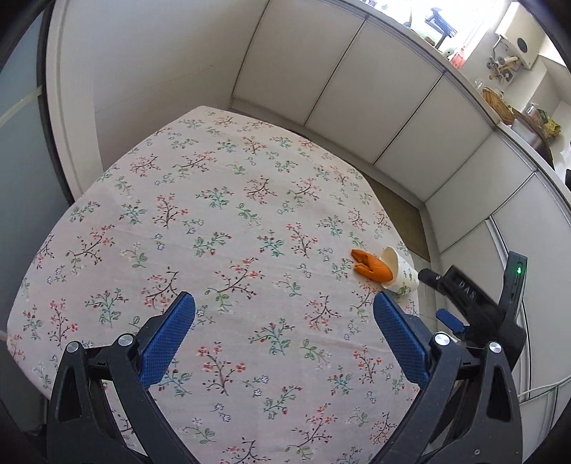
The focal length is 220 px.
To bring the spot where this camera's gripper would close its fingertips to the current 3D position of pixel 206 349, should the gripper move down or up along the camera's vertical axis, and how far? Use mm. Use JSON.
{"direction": "down", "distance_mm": 90}

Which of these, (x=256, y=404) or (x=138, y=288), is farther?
(x=138, y=288)

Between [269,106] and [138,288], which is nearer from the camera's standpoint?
[138,288]

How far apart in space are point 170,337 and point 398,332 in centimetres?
9.7

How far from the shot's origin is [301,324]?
259mm

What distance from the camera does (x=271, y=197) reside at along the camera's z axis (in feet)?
1.188

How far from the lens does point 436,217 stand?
95.3 cm

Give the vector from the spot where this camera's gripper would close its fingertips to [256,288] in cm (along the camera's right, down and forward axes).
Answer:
(-3.5, 3.3, 13.5)

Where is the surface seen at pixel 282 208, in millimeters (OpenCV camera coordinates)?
(-5, -40, 359)

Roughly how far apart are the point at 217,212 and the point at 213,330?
0.539ft

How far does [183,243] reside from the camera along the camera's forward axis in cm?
25.7

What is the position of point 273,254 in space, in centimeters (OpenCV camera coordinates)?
(-1.6, 2.9, 30.3)

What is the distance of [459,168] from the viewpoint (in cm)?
85.8

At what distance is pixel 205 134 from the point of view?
15.27 inches

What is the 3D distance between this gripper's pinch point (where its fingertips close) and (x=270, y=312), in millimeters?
139

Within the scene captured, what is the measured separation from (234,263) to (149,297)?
0.380ft

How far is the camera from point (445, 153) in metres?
0.835

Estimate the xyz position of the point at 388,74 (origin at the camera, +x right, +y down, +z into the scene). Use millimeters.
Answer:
(435, -670, 669)

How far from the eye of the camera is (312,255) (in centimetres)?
32.7

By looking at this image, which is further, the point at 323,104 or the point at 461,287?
the point at 323,104

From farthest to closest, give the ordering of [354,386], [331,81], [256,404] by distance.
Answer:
[331,81] > [354,386] > [256,404]

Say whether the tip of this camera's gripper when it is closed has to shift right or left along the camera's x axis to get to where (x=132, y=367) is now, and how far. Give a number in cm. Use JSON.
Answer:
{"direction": "left", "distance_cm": 4.9}

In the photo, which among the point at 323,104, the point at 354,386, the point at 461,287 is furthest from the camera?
the point at 323,104

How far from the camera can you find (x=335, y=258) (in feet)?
1.124

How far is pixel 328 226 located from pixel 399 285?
0.160m

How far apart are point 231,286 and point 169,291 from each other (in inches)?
2.94

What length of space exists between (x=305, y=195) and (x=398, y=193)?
3.162 ft
